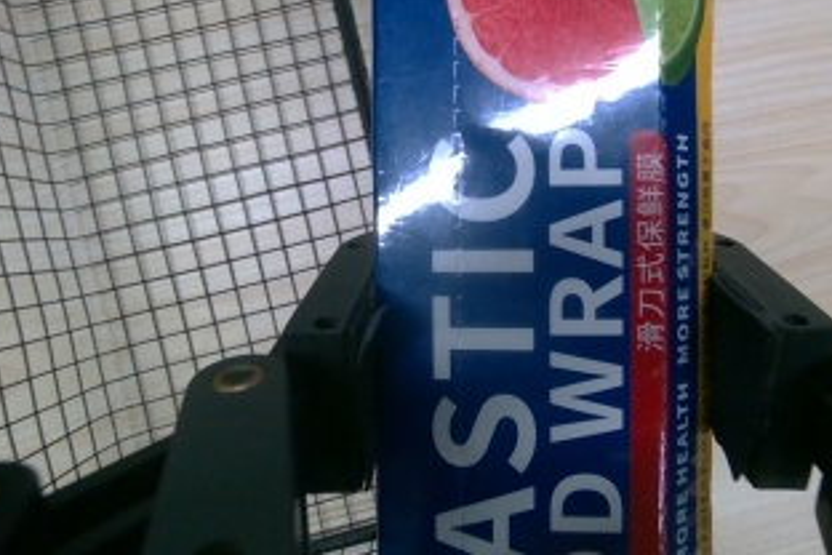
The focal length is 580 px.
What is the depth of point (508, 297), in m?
0.080
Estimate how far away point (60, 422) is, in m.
0.255
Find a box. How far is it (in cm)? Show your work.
Pixel: (545, 54)
Endpoints: (380, 234), (710, 234)
Span in the image = 710 − 380 = 330 px
Physical span ≈ 4.6 cm
Depth = focal length × physical span ÷ span in the image = 580 × 4.6 ÷ 330 = 8.1 cm
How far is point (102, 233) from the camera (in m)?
0.254
